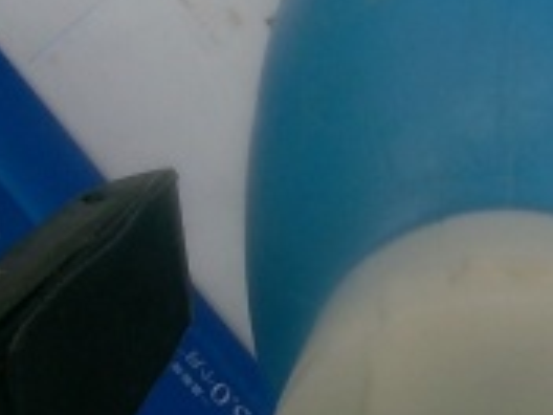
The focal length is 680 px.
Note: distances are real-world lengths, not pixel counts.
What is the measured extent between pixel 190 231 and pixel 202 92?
5.1 cm

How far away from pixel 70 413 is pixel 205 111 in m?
0.172

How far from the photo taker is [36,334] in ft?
0.234

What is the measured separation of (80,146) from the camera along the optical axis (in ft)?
0.841

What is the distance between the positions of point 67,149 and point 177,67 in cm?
4.7

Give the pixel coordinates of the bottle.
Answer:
(510, 42)

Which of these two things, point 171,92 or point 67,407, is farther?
point 171,92

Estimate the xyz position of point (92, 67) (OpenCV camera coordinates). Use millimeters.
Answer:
(-60, -48, 246)

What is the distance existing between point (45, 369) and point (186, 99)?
6.94 inches

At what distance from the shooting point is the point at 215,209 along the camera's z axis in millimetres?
253

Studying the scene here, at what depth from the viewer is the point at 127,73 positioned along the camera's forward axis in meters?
0.244

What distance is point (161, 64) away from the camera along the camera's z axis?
0.239 m

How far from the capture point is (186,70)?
0.238 meters

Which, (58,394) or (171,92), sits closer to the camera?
(58,394)

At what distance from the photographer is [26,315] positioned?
7.0 cm

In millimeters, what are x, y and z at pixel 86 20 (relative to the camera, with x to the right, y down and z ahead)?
(-61, -63, 241)

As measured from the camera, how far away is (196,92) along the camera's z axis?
0.239 m
